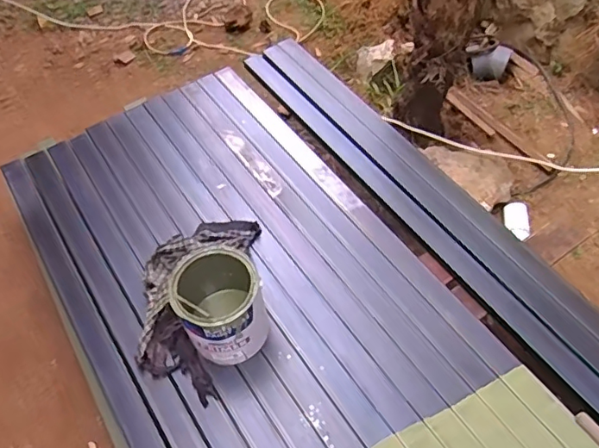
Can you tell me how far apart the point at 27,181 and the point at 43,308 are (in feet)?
1.183

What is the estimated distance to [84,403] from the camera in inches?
52.07

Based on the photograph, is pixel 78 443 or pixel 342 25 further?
pixel 342 25

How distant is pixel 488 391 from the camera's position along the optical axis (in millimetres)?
1027

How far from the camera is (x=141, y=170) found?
140.8 centimetres

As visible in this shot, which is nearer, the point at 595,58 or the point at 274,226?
the point at 274,226

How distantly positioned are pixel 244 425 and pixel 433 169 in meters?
0.893

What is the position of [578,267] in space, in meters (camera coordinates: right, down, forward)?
(0.817, 0.128, 1.530)

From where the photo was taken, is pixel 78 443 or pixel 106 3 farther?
pixel 106 3

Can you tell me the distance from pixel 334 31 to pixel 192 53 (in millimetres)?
597

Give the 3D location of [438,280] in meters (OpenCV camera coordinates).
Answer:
(0.307, 0.125, 1.153)

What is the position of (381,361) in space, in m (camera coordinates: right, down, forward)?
(0.175, 0.292, 1.110)

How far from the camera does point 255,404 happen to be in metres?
1.027

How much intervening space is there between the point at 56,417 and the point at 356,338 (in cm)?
78.7

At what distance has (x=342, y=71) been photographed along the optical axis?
2.046 m

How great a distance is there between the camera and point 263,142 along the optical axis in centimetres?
144.8

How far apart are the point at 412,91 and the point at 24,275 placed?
130.8 cm

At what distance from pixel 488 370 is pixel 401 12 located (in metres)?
1.539

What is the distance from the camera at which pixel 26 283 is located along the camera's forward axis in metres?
1.534

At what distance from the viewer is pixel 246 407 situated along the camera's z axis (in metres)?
1.024

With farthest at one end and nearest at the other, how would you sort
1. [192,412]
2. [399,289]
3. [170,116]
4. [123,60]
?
[123,60] → [170,116] → [399,289] → [192,412]

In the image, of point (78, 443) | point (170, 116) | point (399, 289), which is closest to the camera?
point (399, 289)

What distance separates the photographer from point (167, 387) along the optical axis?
1.065 meters
